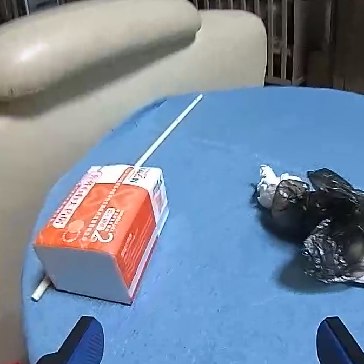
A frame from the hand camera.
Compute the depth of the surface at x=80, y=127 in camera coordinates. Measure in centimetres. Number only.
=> 57.9
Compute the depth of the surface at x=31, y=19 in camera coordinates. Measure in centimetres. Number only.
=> 49.3
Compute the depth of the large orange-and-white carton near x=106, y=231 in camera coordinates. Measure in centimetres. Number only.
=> 28.1
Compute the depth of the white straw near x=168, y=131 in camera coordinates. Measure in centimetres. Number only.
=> 59.8
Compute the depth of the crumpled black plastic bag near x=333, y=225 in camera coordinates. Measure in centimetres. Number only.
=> 28.9
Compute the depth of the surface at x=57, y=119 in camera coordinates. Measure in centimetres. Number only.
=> 54.0
